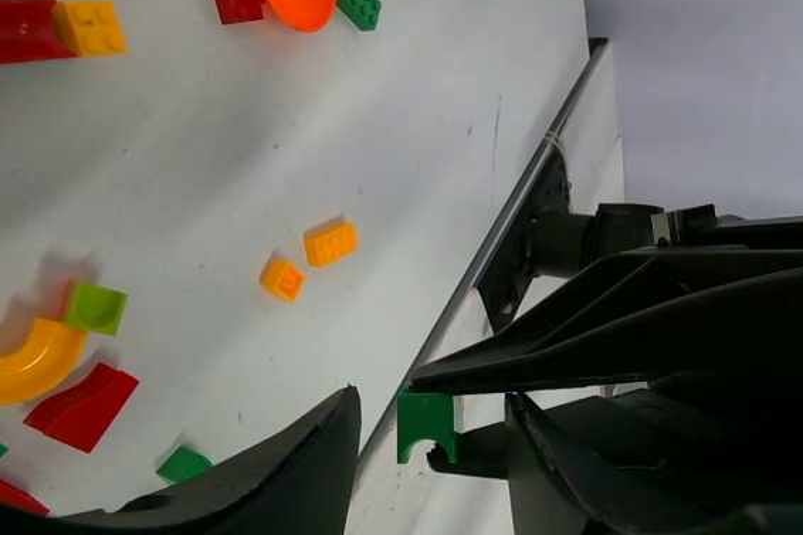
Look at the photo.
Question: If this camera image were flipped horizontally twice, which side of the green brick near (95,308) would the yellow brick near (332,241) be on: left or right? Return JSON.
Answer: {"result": "right"}

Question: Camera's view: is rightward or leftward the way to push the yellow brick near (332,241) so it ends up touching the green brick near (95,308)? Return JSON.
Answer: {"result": "leftward"}

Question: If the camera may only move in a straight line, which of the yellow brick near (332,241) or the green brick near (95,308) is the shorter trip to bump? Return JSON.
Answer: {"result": "the green brick"}

